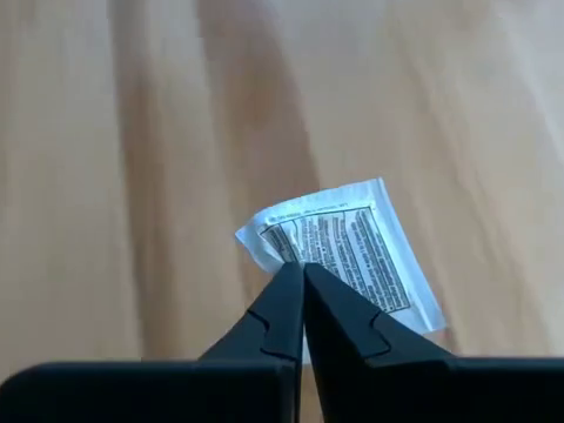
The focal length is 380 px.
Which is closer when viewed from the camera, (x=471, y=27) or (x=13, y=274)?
(x=13, y=274)

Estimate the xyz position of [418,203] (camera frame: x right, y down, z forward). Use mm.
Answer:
(64, -4, 182)

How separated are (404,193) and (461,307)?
0.056 metres

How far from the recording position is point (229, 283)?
156 millimetres

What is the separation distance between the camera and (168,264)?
0.155m

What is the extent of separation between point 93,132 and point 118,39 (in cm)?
5.2

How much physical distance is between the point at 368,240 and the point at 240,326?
72 mm

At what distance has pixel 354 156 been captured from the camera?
0.604 feet

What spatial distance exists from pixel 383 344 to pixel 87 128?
0.519 feet

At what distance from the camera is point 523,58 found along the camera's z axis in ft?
0.727

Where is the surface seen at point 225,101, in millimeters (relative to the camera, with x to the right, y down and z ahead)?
(-27, -53, 182)

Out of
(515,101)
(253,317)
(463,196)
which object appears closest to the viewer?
(253,317)

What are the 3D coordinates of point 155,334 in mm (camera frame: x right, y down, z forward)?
(-49, 48, 146)

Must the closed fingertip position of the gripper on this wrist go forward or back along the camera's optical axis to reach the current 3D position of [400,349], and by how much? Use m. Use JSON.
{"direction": "back", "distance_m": 0.049}

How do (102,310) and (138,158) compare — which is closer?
(102,310)

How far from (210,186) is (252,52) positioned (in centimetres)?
7.6

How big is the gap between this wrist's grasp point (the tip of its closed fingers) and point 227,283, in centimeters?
5.6

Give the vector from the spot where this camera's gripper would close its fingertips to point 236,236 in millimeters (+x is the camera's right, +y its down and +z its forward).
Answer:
(-27, -8, 53)

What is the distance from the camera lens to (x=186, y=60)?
18.5 centimetres

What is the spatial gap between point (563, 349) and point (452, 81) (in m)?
0.140

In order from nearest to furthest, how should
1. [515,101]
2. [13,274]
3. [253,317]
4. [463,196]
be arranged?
1. [253,317]
2. [13,274]
3. [463,196]
4. [515,101]

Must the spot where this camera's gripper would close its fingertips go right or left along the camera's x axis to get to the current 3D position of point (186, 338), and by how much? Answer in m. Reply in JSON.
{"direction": "left", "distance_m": 0.045}

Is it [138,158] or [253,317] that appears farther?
[138,158]

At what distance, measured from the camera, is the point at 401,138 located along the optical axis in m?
0.192

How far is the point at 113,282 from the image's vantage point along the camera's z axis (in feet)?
0.489

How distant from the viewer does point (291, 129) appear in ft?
0.601

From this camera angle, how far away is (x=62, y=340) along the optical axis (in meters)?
0.140
